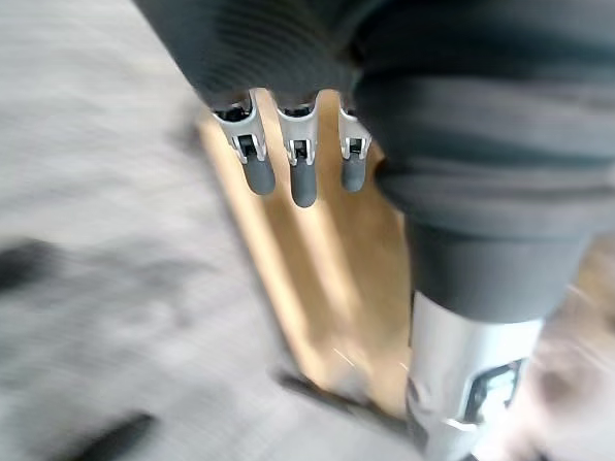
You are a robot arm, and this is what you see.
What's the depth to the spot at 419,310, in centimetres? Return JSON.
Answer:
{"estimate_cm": 9.1}
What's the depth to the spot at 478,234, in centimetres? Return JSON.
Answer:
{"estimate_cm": 7.0}
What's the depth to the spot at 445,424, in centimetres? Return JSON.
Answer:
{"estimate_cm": 11.0}
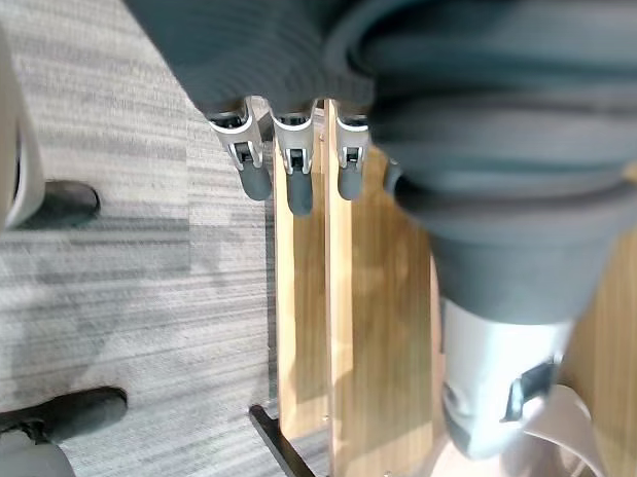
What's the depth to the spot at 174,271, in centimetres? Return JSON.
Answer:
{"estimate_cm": 51.9}
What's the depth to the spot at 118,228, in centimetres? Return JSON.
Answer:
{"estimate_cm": 48.4}
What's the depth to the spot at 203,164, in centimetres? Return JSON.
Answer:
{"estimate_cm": 53.9}
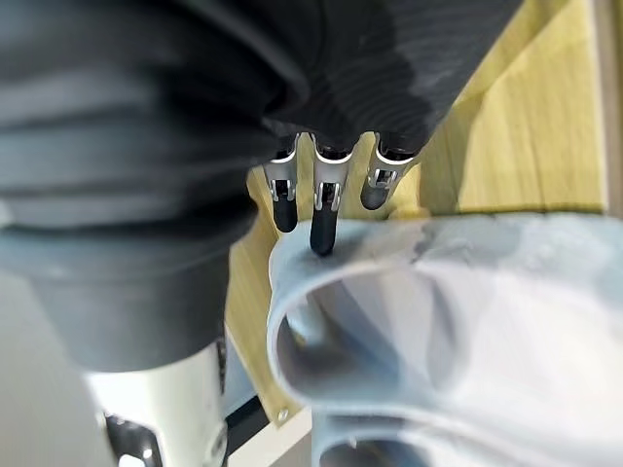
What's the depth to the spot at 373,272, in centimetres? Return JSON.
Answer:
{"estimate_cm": 14.2}
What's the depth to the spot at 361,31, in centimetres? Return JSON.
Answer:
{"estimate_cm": 4.5}
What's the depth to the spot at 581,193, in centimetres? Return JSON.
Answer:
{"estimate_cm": 9.6}
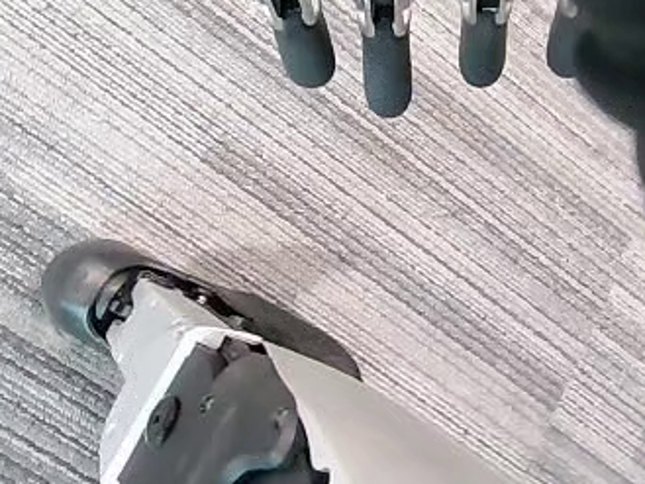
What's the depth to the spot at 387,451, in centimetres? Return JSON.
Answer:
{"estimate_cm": 10.3}
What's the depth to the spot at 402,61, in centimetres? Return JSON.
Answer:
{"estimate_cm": 16.3}
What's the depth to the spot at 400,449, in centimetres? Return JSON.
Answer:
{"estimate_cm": 10.5}
